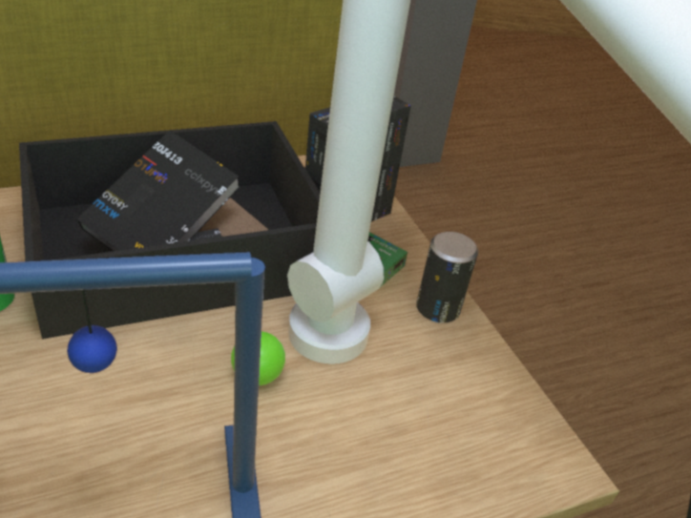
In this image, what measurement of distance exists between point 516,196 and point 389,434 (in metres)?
1.822

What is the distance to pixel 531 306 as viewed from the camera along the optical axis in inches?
80.36

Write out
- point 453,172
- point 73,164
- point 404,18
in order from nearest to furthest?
point 404,18
point 73,164
point 453,172

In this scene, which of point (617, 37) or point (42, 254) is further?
point (42, 254)

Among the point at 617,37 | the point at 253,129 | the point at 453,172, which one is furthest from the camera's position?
the point at 453,172

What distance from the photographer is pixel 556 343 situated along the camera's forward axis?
6.331ft

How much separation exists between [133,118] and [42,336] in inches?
20.60

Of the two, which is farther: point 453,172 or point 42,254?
point 453,172

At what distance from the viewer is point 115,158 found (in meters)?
1.084

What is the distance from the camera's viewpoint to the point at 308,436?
2.678 feet

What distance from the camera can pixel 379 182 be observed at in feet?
3.678

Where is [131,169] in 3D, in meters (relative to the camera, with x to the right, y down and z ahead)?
(-0.314, -0.132, 1.006)

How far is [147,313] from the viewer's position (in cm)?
92.3

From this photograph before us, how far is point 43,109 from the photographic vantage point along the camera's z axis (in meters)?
1.191

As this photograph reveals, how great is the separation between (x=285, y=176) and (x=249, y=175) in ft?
0.336

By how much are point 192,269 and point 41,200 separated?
66.6 centimetres

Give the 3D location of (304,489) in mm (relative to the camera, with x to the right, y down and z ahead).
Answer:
(-45, 255, 761)

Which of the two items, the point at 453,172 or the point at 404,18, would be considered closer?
the point at 404,18

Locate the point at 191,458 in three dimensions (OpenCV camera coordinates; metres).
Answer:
(-0.174, 0.225, 0.775)

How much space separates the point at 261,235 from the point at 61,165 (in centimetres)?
37.6

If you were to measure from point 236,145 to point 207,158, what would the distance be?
0.431 feet

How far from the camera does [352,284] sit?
0.845 metres

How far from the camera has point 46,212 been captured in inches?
42.80
